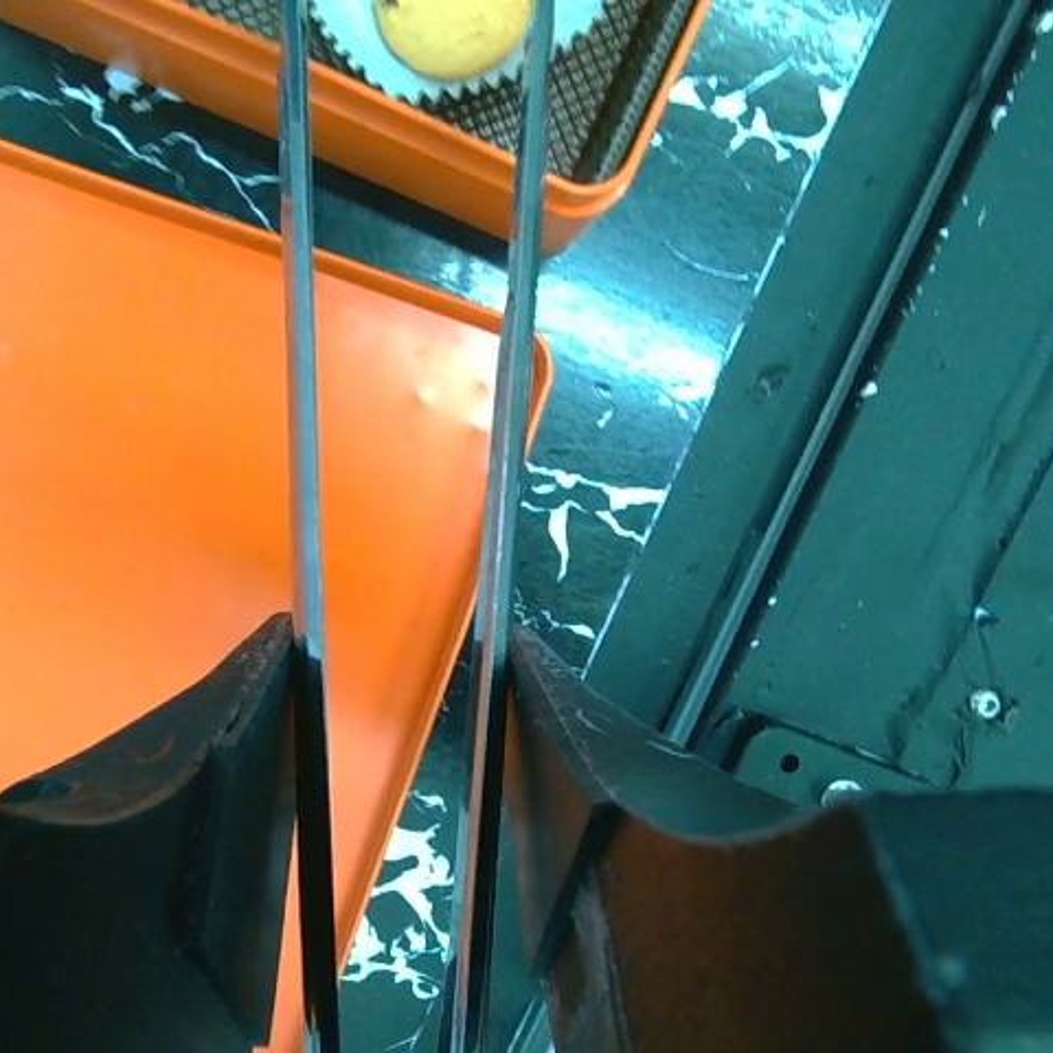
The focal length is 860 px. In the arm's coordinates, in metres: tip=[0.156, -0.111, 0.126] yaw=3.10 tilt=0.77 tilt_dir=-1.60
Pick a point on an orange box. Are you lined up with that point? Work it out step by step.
Orange box: pixel (189, 53)
Going straight down, the gripper lands at: (414, 563)
Error right in the image ~ -0.056 m
Error up in the image ~ 0.129 m
Image right, in the arm's axes = (cos(yaw), sin(yaw)) = (cos(3.10), sin(3.10)) = (-0.999, 0.042)
Image up, in the arm's axes = (-sin(yaw), cos(yaw)) = (-0.042, -0.999)
Move = error right * image right + error up * image up = -0.056 * (-0.999, 0.042) + 0.129 * (-0.042, -0.999) = (0.051, -0.131) m
New position = tip + move = (0.156, -0.111) + (0.051, -0.131) = (0.207, -0.242) m
Length of the move = sqrt(0.051**2 + (-0.131)**2) = 0.141 m
Lined up (within 0.02 m)? 0.141 >= 0.02, so no
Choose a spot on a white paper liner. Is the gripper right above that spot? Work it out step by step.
White paper liner: pixel (413, 86)
Going straight down, the gripper lands at: (414, 563)
Error right in the image ~ -0.003 m
Error up in the image ~ 0.133 m
Image right, in the arm's axes = (cos(yaw), sin(yaw)) = (cos(3.10), sin(3.10)) = (-0.999, 0.042)
Image up, in the arm's axes = (-sin(yaw), cos(yaw)) = (-0.042, -0.999)
Move = error right * image right + error up * image up = -0.003 * (-0.999, 0.042) + 0.133 * (-0.042, -0.999) = (-0.003, -0.133) m
New position = tip + move = (0.156, -0.111) + (-0.003, -0.133) = (0.153, -0.244) m
Length of the move = sqrt((-0.003)**2 + (-0.133)**2) = 0.133 m
Lined up (within 0.02 m)? 0.133 >= 0.02, so no
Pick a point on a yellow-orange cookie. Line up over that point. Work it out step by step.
Yellow-orange cookie: pixel (444, 38)
Going straight down, the gripper lands at: (414, 563)
Error right in the image ~ 0.005 m
Error up in the image ~ 0.145 m
Image right, in the arm's axes = (cos(yaw), sin(yaw)) = (cos(3.10), sin(3.10)) = (-0.999, 0.042)
Image up, in the arm's axes = (-sin(yaw), cos(yaw)) = (-0.042, -0.999)
Move = error right * image right + error up * image up = 0.005 * (-0.999, 0.042) + 0.145 * (-0.042, -0.999) = (-0.011, -0.145) m
New position = tip + move = (0.156, -0.111) + (-0.011, -0.145) = (0.145, -0.256) m
Length of the move = sqrt((-0.011)**2 + (-0.145)**2) = 0.145 m
Lined up before the move (within 0.02 m)? 0.145 >= 0.02, so no
